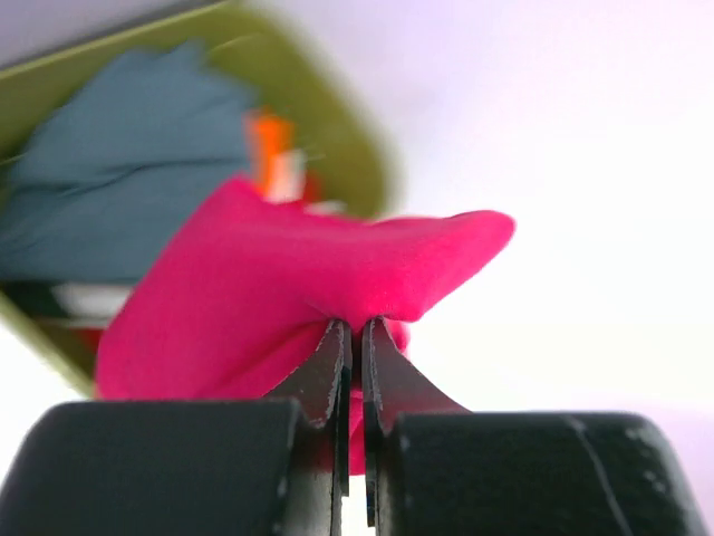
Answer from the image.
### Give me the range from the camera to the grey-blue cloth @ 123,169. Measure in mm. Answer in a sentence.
In this image, the depth of the grey-blue cloth @ 123,169 is roughly 386mm.

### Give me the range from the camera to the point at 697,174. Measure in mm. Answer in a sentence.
In this image, the depth of the point at 697,174 is roughly 370mm.

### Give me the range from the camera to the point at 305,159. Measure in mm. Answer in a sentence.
In this image, the depth of the point at 305,159 is roughly 542mm.

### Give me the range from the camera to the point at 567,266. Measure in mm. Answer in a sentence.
In this image, the depth of the point at 567,266 is roughly 509mm.

